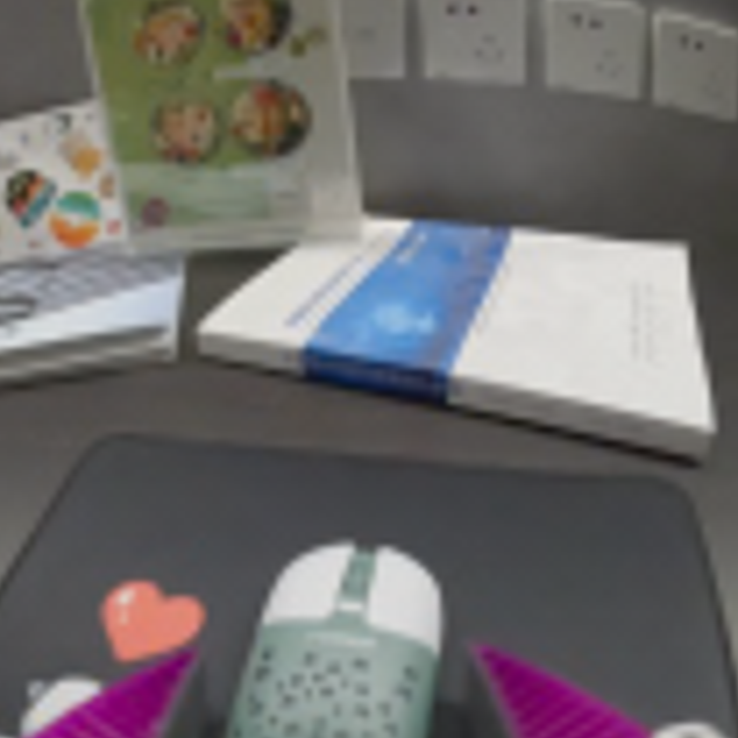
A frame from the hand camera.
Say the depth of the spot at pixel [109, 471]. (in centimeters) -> The spot at pixel [109, 471] sits about 28 cm away.
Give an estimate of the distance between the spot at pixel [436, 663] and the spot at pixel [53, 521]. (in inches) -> I get 7 in.
